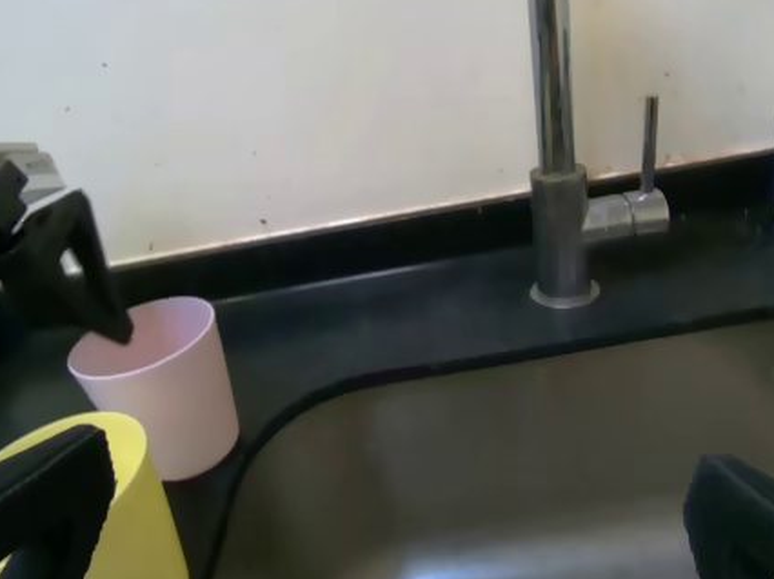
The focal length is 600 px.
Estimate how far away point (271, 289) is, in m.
0.50
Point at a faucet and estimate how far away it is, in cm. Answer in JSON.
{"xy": [576, 222], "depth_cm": 38.9}
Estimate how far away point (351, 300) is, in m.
0.47
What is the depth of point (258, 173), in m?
0.48
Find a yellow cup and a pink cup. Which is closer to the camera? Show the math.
Yellow cup: at (140, 536), depth ≈ 22.0 cm
Pink cup: at (153, 378), depth ≈ 28.9 cm
Comparison: 22.0 < 28.9
Answer: yellow cup
